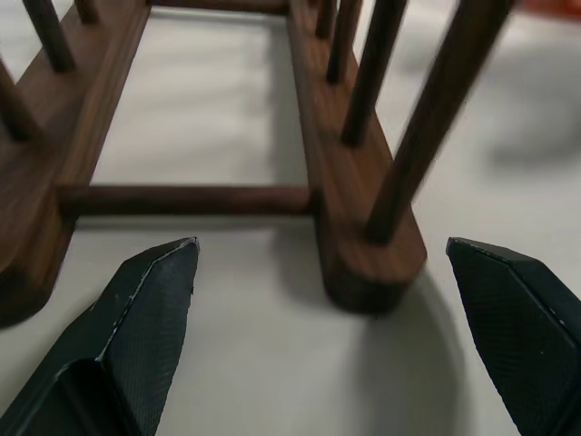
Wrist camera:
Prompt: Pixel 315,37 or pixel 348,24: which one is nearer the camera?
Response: Comparing pixel 315,37 and pixel 348,24, the smaller distance from the camera belongs to pixel 348,24.

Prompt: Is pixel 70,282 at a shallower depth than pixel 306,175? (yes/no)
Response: Yes.

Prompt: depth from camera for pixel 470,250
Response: The camera is separated from pixel 470,250 by 3.5 in.

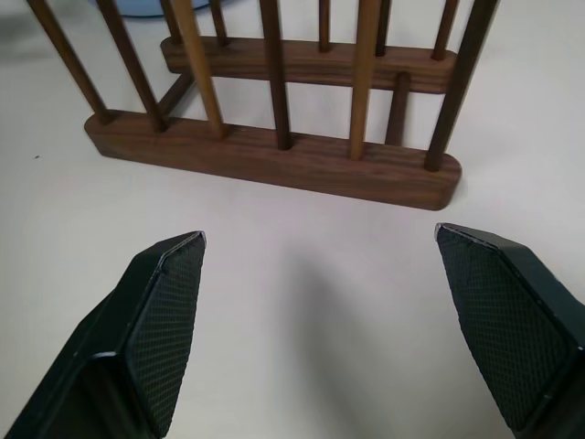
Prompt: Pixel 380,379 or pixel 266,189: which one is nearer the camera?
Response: Comparing pixel 380,379 and pixel 266,189, the smaller distance from the camera belongs to pixel 380,379.

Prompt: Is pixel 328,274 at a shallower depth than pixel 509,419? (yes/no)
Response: No.

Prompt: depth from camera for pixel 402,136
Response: The camera is separated from pixel 402,136 by 8.4 in.

